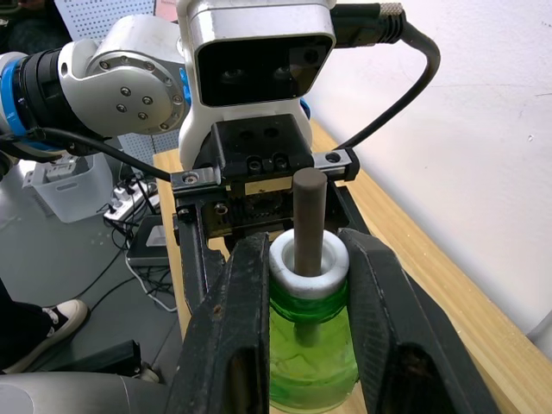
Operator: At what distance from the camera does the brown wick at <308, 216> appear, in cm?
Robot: 7.7 cm
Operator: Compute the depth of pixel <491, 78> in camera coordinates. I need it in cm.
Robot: 28.0 cm
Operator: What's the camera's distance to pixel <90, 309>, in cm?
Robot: 117.1 cm
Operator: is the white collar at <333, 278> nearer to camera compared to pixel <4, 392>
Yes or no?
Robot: Yes
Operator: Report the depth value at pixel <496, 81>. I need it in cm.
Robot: 27.7 cm
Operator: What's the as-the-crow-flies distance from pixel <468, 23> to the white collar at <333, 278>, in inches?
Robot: 12.1 in
